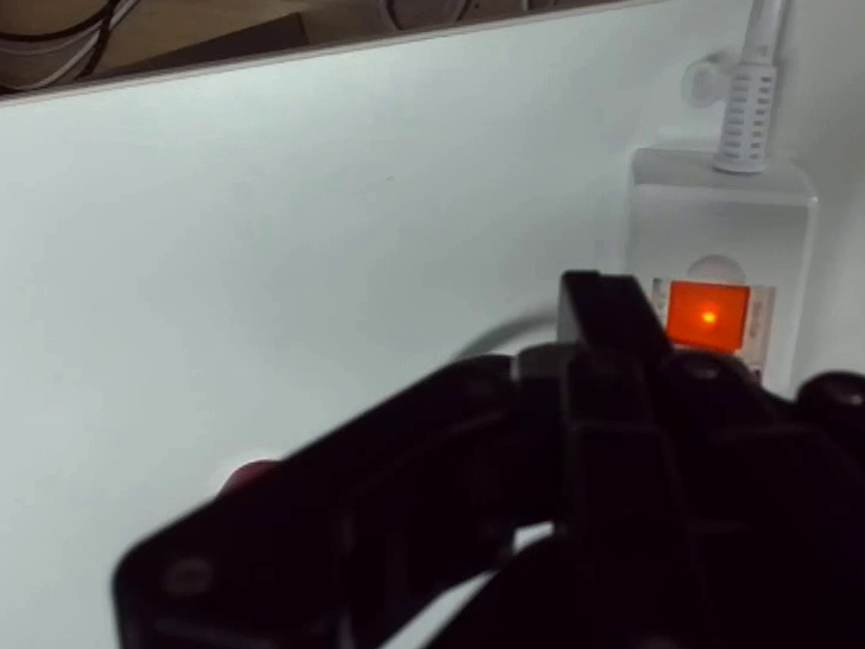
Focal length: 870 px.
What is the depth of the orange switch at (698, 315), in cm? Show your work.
Real span ≈ 2.1 cm
Edge pixels: (668, 312), (745, 320)
Span in pixels = √((745 - 668)² + (320 - 312)²) = 77 px
Distance from the camera = focal length × real span / span in pixels = 870 × 2.1 / 77 = 23.7 cm
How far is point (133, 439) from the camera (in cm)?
34.6
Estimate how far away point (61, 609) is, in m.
0.39
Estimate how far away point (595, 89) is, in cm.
26.5
